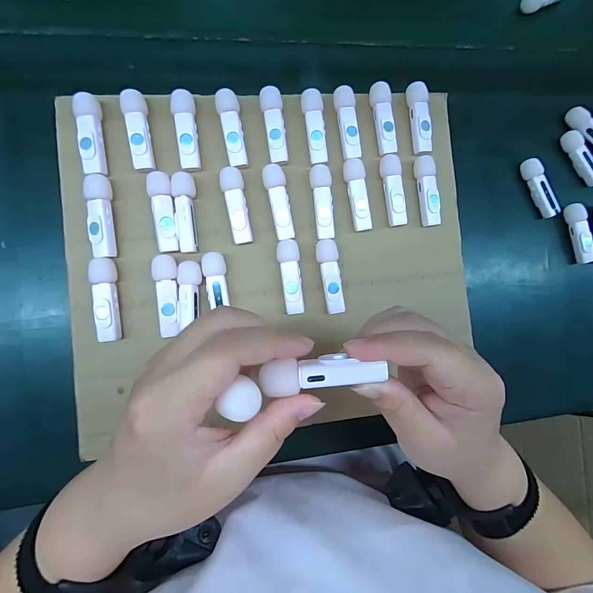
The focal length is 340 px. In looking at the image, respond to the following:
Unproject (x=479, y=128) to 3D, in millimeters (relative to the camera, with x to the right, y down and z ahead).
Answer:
(193, -177, 346)

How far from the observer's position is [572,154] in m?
0.362

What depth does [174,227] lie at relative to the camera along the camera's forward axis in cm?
28.2

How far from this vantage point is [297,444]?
31.2cm

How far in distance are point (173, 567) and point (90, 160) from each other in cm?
28.9

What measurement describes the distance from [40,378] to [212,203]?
0.209 meters

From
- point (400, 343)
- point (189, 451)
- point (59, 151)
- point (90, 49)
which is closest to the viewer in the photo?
point (189, 451)

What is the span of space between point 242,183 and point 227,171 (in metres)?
0.016

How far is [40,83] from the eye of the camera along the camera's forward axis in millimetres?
300

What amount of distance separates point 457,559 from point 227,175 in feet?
1.052

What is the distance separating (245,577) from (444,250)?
0.973ft

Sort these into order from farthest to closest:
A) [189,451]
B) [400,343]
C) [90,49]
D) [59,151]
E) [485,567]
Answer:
[90,49] > [59,151] > [485,567] > [400,343] > [189,451]

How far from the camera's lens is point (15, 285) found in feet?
0.993

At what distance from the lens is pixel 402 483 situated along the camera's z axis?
0.266 meters

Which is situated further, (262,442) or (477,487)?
(477,487)

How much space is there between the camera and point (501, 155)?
0.356m

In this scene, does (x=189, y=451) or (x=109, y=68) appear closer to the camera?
(x=189, y=451)

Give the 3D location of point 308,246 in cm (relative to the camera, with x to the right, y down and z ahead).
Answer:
(1.2, -4.6, 30.9)

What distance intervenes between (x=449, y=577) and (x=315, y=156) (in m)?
0.315

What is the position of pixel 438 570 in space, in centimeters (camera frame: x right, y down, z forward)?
(8.7, 16.6, 21.1)

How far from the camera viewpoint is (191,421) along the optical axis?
0.148 meters

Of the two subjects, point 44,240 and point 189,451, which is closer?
point 189,451

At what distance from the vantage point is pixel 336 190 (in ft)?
1.022
